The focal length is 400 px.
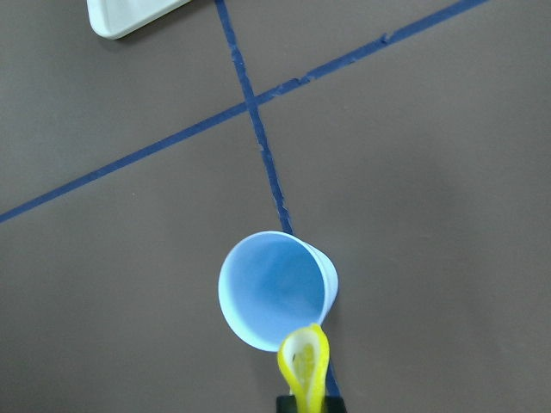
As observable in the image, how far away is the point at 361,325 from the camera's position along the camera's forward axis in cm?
31.9

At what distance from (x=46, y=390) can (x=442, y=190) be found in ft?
1.468

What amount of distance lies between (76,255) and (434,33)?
16.12 inches

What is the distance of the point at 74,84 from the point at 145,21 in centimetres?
11.5

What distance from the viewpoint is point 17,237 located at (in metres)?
0.465

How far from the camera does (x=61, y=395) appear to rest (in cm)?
41.8

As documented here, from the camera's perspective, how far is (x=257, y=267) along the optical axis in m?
0.313

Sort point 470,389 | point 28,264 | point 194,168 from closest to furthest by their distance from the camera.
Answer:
point 470,389 < point 194,168 < point 28,264

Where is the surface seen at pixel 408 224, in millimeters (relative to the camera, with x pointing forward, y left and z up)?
(314, -104, -15)

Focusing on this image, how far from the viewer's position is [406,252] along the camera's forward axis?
31.3cm

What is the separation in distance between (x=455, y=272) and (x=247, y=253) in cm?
15.6

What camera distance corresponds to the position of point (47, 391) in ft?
1.396

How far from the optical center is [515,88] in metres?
0.297

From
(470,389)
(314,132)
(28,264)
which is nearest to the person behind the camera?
(470,389)

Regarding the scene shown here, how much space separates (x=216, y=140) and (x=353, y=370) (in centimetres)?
23.7

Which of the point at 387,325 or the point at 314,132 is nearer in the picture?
the point at 387,325

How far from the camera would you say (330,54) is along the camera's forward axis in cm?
35.1

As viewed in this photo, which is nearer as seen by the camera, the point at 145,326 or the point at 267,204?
the point at 267,204

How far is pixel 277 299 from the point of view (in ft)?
1.087

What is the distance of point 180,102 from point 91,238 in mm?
173

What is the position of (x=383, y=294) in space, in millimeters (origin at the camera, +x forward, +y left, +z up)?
(315, -85, -71)

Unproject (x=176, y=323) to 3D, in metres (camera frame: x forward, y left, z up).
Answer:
(0.379, 0.095, -0.112)

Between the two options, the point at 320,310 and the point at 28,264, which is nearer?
the point at 320,310
